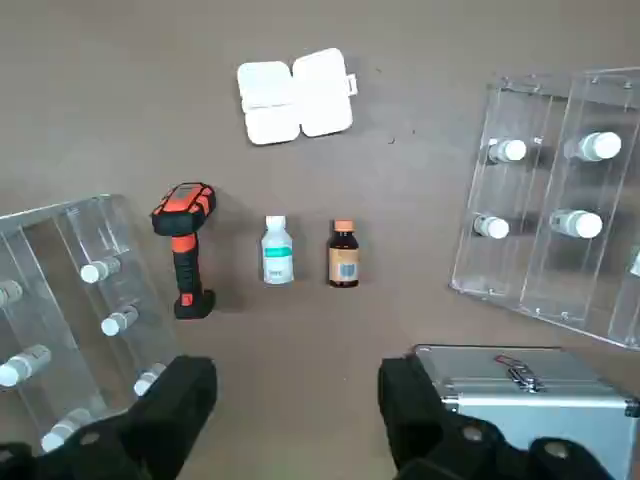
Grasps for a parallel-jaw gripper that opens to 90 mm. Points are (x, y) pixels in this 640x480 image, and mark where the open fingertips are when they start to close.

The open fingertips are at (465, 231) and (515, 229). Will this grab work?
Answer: Yes

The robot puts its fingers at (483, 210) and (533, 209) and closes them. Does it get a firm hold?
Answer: No

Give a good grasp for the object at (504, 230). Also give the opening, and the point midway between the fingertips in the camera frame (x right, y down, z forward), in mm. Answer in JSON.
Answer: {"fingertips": [[483, 242], [496, 210]], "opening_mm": 49, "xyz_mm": [243, -26, 561]}

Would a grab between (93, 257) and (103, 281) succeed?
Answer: Yes

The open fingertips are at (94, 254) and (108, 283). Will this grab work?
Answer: Yes

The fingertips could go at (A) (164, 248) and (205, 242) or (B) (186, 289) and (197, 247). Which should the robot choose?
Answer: A

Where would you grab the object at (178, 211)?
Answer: [[170, 255], [206, 246]]

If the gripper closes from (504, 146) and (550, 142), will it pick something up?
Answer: No

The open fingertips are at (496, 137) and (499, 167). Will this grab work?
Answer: Yes

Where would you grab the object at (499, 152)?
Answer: [[504, 133], [506, 169]]

